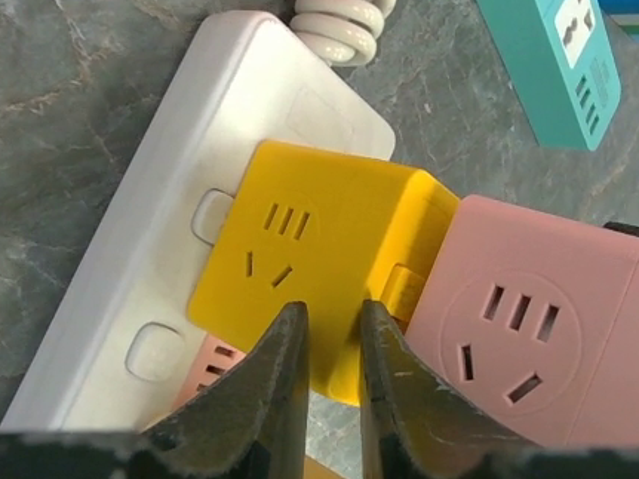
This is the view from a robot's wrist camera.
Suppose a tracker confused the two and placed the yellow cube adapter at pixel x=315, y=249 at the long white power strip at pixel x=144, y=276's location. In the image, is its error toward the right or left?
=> Left.
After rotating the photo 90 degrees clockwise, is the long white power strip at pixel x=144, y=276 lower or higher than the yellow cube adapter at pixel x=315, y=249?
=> Higher.
